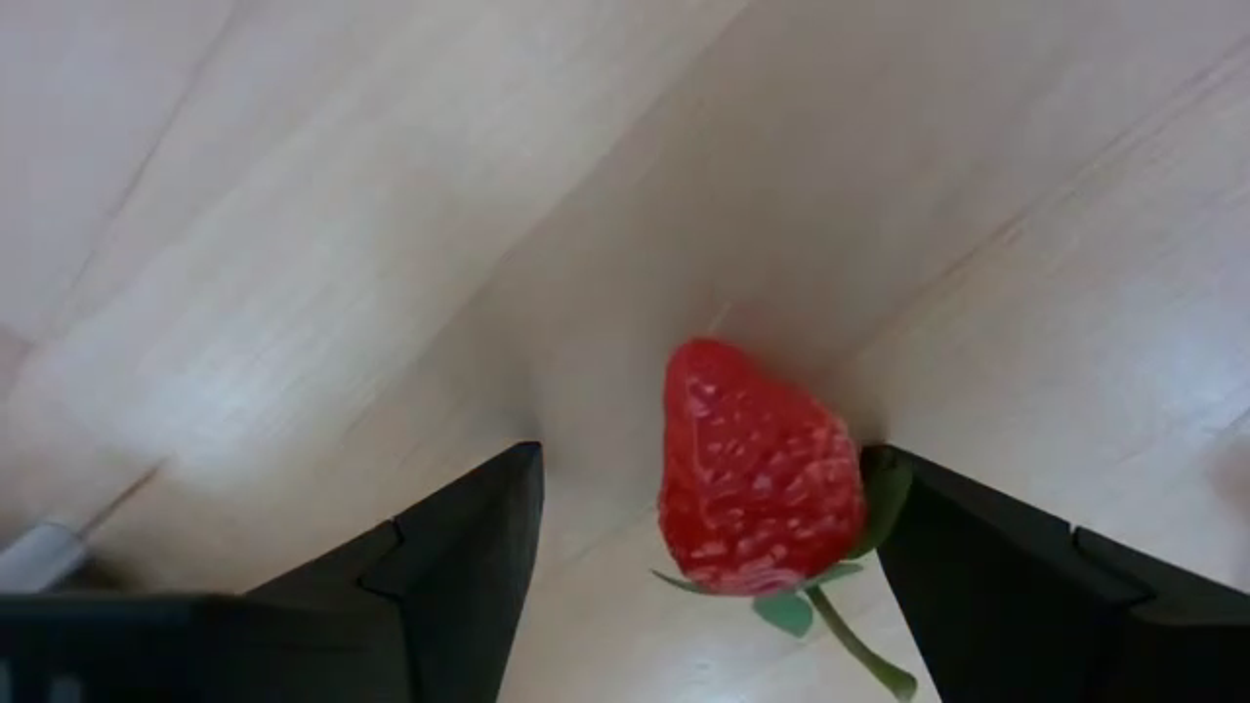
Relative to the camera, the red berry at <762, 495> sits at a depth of 0.085 m.
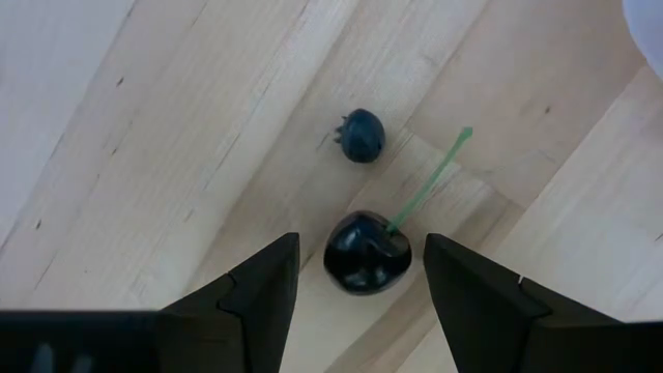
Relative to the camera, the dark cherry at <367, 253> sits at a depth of 0.100 m.
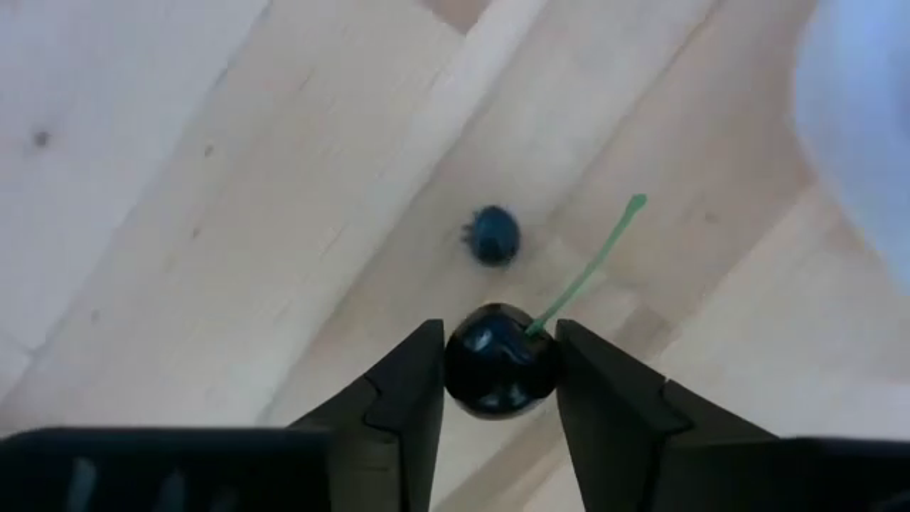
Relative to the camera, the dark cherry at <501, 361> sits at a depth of 0.099 m.
